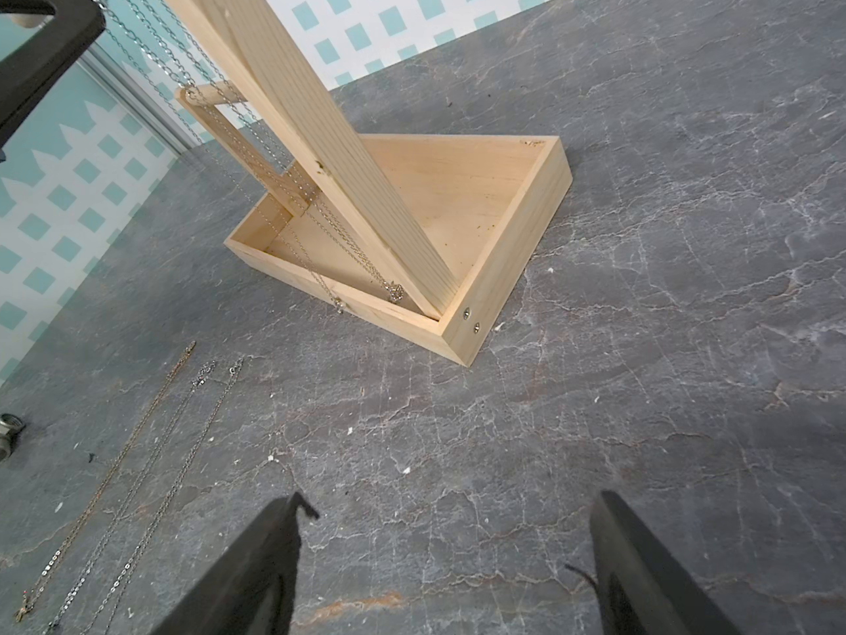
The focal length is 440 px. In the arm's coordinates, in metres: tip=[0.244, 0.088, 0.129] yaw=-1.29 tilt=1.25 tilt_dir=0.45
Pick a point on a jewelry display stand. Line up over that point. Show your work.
Jewelry display stand: at (442, 208)
Going straight down, the gripper lands at: (583, 622)
Offset right in the image ~ -0.061 m
Offset up in the image ~ 0.266 m
Image right, in the arm's axes = (cos(yaw), sin(yaw)) = (cos(-1.29), sin(-1.29)) = (0.277, -0.961)
Image up, in the arm's axes = (-sin(yaw), cos(yaw)) = (0.961, 0.277)
Move = offset right * image right + offset up * image up = -0.061 * (0.277, -0.961) + 0.266 * (0.961, 0.277) = (0.239, 0.132) m
Target = tip + move = (0.244, 0.088) + (0.239, 0.132) = (0.483, 0.220) m
Length of the move = sqrt(0.239**2 + 0.132**2) = 0.273 m
Lined up to begin with (within 0.02 m)? 0.273 >= 0.02, so no
